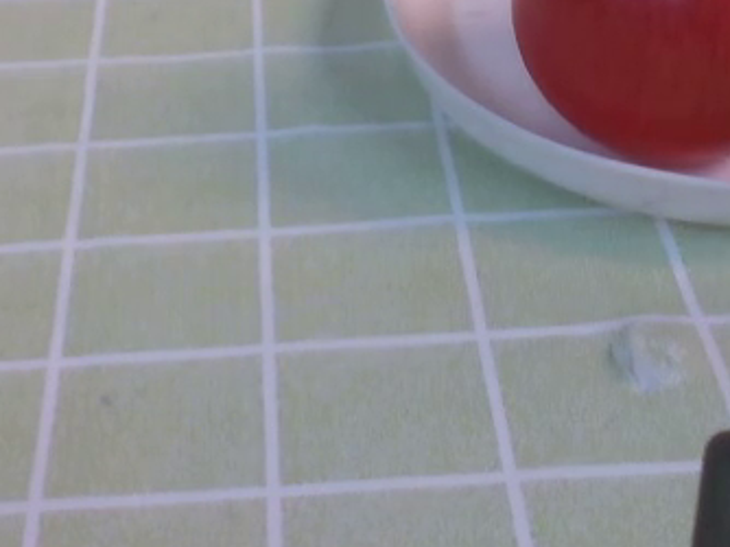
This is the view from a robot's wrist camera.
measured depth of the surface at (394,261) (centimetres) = 31.6
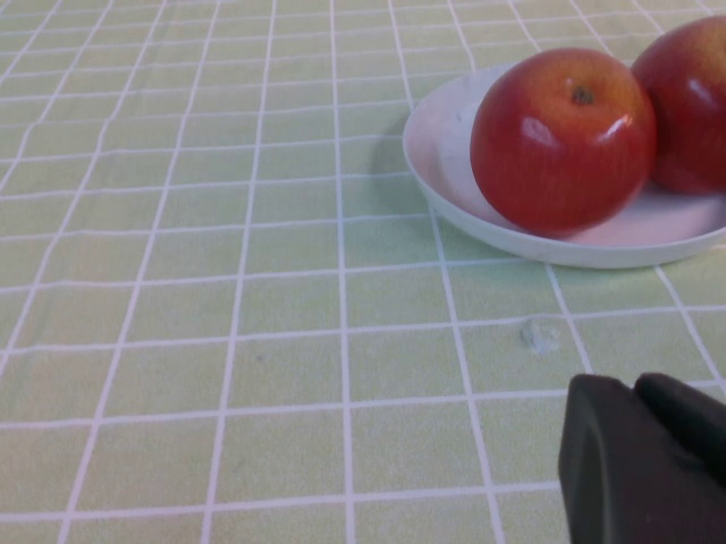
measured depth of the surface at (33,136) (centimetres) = 43.5
